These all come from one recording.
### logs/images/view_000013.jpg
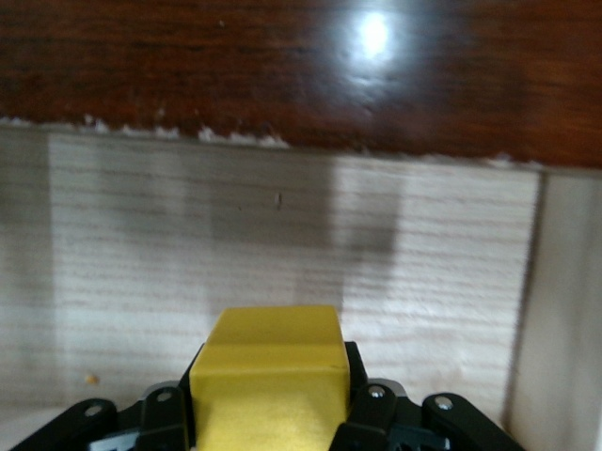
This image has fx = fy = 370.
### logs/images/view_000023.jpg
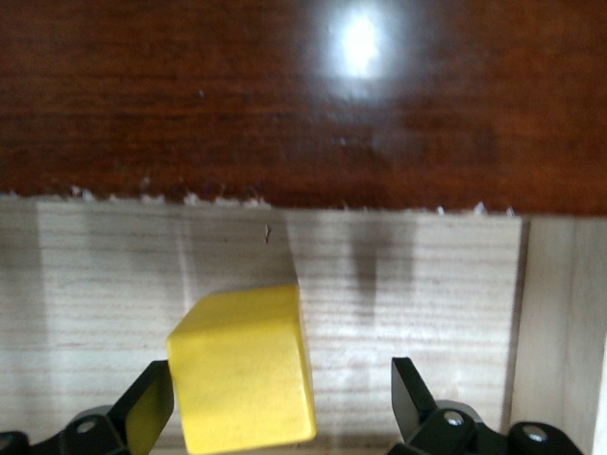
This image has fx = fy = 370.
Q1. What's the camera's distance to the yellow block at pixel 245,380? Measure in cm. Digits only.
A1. 13.0

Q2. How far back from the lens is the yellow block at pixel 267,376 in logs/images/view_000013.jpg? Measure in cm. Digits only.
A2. 11.3

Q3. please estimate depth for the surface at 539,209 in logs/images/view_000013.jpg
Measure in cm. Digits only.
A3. 16.7

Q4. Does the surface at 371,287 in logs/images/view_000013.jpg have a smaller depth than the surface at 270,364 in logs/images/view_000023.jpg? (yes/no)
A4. No

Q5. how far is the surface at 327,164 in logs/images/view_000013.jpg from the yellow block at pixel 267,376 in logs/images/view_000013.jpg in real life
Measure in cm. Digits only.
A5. 9.6

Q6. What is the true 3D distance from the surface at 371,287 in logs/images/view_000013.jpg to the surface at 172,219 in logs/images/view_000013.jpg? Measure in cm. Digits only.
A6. 9.9

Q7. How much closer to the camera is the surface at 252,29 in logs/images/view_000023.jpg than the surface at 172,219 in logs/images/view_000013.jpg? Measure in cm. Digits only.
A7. 8.6

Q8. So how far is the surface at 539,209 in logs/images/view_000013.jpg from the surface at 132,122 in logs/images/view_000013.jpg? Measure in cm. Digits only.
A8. 18.8

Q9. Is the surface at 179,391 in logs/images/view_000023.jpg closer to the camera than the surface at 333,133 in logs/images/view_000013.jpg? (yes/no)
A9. Yes

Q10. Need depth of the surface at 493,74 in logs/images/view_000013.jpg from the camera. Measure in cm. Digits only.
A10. 15.4

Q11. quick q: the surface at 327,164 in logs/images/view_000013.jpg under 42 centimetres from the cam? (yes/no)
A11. Yes

